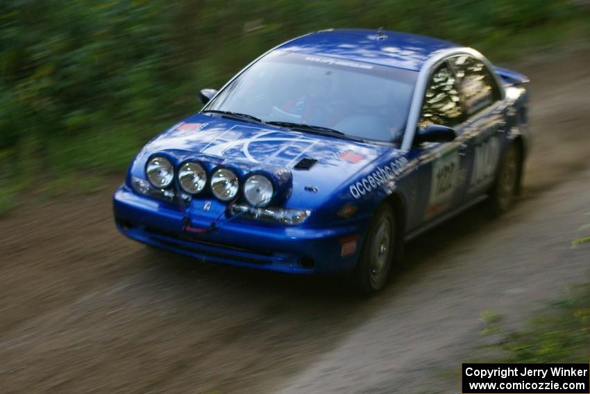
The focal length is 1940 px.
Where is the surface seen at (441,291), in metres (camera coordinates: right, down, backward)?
(1.06, 0.69, -14.09)

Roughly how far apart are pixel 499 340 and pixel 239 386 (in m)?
1.60

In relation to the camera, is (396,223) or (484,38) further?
(484,38)

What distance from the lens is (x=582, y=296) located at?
471 inches

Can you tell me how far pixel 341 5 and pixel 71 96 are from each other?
7.11 m

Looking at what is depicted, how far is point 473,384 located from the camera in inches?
404

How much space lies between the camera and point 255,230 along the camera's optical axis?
12.7 metres

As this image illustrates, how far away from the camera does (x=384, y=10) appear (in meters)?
29.3

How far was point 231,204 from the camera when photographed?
12836 millimetres

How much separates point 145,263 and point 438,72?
2.96 metres

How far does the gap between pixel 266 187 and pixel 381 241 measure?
5.02ft

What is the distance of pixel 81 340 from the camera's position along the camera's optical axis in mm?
12195

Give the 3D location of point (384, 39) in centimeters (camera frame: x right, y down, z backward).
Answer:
(77, -136, -1673)

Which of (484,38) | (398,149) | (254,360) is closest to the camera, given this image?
(254,360)

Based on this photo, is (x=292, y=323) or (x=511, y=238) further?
(x=511, y=238)

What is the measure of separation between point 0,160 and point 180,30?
5.78 m

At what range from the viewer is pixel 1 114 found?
800 inches

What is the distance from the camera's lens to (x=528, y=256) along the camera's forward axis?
1537 centimetres

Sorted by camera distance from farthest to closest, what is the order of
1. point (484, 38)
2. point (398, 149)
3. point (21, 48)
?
1. point (484, 38)
2. point (21, 48)
3. point (398, 149)

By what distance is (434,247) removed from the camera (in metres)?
16.4

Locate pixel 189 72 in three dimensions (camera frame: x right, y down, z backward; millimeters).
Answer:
(-1323, -1553, -24187)

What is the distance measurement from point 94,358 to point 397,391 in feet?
6.92

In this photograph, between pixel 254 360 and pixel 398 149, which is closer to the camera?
pixel 254 360
